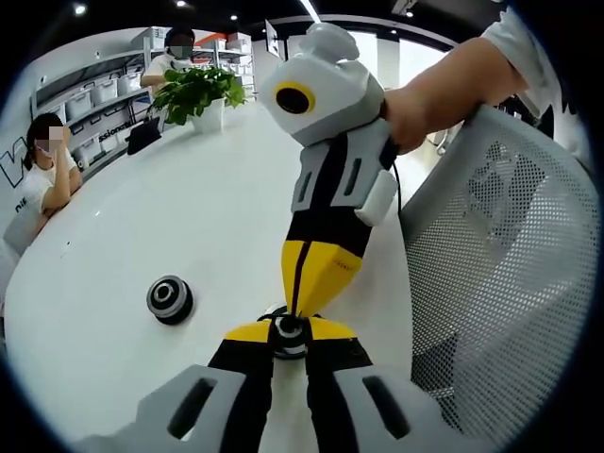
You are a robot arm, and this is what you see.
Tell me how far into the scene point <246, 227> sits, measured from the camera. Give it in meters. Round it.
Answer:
0.22 m.
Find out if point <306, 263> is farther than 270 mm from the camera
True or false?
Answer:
False.
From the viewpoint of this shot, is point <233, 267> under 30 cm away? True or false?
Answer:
True.
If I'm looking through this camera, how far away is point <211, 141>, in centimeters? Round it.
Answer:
53 cm.
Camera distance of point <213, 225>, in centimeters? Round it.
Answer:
23 cm.
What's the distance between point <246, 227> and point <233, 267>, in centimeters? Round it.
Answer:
6 cm.
